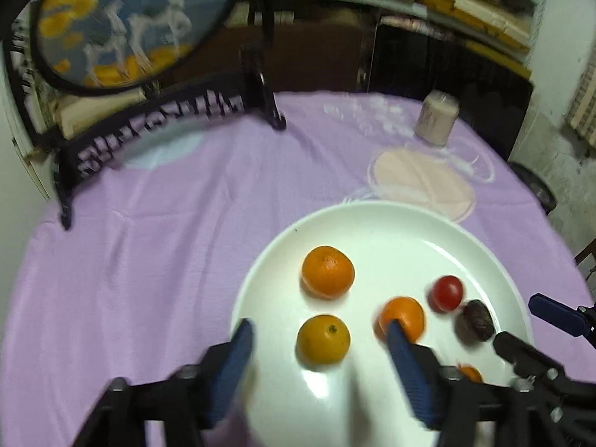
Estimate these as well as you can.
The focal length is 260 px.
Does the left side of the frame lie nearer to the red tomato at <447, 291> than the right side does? No
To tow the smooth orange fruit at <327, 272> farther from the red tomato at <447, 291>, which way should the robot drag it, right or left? Left
